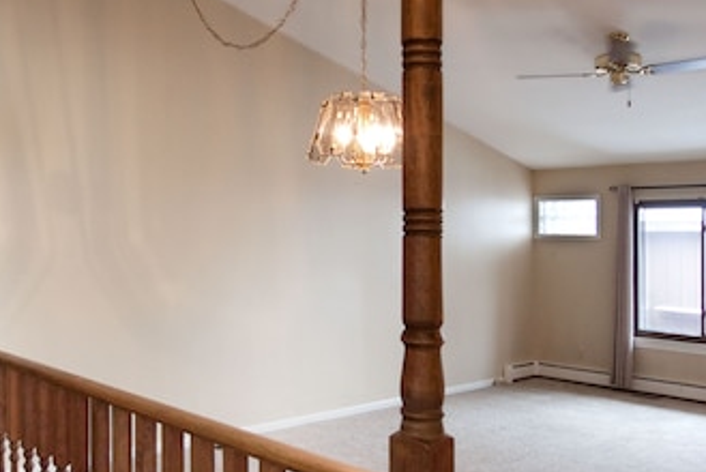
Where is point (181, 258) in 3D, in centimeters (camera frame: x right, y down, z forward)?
(-119, 16, 506)

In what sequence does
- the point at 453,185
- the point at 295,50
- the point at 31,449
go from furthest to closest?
the point at 453,185 → the point at 295,50 → the point at 31,449

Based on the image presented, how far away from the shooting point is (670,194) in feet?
24.3

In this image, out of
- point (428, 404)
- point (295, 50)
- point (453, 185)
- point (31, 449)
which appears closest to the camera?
point (428, 404)

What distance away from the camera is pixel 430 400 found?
54.8 inches

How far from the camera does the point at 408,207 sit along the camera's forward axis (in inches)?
56.2

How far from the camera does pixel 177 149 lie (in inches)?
200

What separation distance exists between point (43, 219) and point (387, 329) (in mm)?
3191

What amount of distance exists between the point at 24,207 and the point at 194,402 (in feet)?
5.82

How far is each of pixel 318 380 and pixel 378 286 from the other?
1.02 m

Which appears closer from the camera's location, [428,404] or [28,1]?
[428,404]

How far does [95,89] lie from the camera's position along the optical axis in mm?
4659

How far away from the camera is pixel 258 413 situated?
552 cm

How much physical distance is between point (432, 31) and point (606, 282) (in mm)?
6772

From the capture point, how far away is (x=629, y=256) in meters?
7.48

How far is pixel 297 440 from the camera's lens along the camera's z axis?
212 inches

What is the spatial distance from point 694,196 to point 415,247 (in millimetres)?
6587

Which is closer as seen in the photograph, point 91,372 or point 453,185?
point 91,372

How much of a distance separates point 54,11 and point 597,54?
3477mm

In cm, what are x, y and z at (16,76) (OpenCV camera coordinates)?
(-197, -93, 429)

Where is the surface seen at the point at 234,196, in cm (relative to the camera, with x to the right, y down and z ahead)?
(-87, -28, 541)

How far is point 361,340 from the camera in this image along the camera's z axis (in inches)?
249
